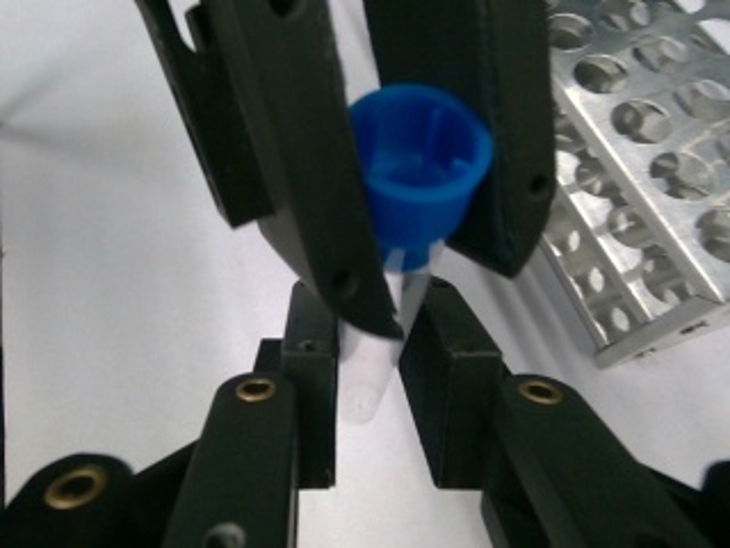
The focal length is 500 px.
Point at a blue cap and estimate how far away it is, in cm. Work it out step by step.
Position in the image: (425, 144)
Edges: (413, 86), (441, 238)
Apparent span = √((441 − 413)² + (238 − 86)²) = 155 px
Real span ≈ 1.5 cm
Distance from the camera = focal length × real span / apparent span = 500 × 1.5 / 155 = 4.8 cm
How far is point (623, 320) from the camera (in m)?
0.185
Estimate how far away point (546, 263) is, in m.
0.225
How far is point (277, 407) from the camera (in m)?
0.065
